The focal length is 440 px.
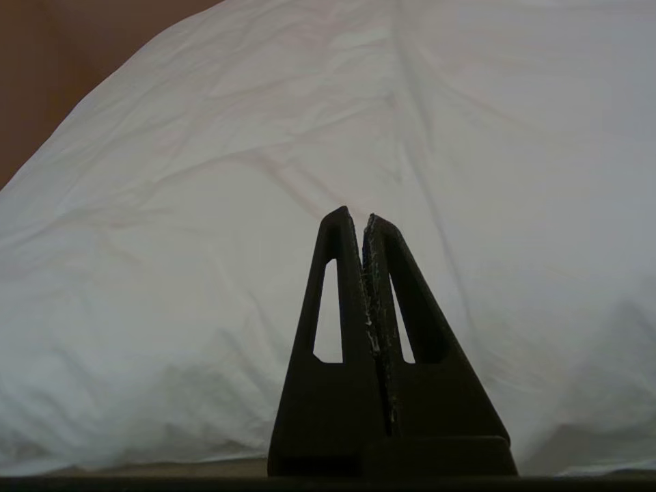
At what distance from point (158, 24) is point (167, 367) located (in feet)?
8.207

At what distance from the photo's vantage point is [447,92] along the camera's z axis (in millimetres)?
568

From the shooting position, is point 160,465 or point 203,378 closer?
point 203,378

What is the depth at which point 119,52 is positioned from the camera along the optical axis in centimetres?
259.0

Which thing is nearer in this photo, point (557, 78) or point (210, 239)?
point (557, 78)

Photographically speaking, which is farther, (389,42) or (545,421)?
(389,42)

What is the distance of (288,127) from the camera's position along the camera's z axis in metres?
0.791

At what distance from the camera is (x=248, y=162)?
72.6cm

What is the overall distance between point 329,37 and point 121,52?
209.0 cm

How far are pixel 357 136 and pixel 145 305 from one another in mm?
392

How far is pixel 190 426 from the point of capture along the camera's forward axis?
22.22 inches

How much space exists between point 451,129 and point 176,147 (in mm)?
626

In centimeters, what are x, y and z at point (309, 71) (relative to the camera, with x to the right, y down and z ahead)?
(-4.1, -36.7, 92.9)

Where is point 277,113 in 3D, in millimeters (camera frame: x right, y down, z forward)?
(-98, -254, 849)

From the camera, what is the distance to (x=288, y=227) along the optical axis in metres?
0.580

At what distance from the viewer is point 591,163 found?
413 millimetres

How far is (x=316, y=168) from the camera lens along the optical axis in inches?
25.50
